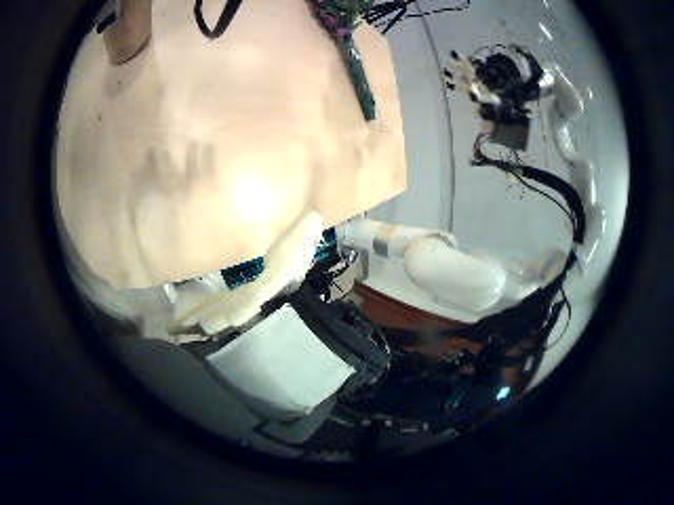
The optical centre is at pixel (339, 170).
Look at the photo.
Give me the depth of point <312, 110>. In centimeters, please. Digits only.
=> 35.3
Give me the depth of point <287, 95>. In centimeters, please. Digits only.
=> 30.8
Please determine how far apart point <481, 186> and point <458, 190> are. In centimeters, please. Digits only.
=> 16.1
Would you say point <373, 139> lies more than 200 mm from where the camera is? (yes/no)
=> yes
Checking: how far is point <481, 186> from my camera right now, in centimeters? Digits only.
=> 80.1
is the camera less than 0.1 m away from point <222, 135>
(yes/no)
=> no
